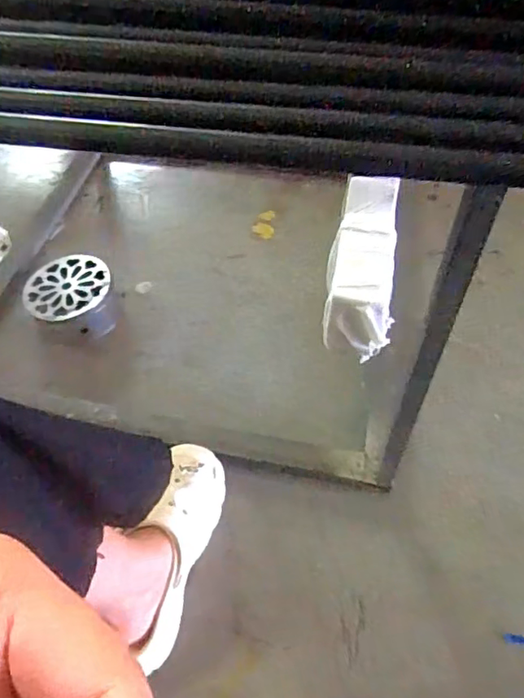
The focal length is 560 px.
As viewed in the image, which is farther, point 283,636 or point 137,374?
point 137,374

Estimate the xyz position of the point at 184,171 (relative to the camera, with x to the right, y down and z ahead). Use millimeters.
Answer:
(-156, -357, 1122)

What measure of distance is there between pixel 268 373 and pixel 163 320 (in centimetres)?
19.5

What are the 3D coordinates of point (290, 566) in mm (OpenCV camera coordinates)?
(33, 255, 654)

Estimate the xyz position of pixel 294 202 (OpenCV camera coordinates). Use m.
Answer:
(0.060, -0.273, 1.044)

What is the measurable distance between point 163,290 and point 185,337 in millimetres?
107

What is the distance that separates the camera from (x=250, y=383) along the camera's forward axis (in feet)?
2.714

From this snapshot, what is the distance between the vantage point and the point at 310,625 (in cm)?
61.8

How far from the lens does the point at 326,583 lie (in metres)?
0.643

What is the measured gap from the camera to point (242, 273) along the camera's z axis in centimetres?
94.7

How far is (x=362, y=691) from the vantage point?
0.588m

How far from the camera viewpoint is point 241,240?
0.995 m

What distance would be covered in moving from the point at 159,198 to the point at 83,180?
155 mm

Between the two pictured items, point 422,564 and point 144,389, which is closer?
point 422,564

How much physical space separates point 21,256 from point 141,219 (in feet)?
0.737

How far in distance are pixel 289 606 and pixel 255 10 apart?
1.892 feet

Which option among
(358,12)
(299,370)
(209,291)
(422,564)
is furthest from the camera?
(209,291)

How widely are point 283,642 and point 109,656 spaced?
0.556 meters

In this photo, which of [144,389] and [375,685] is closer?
[375,685]

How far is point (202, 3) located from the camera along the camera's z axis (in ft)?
1.041

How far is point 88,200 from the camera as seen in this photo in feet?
3.458

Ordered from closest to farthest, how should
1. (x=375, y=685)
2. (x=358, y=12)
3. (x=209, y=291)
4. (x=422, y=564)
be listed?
(x=358, y=12) < (x=375, y=685) < (x=422, y=564) < (x=209, y=291)

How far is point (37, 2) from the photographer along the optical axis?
325 mm
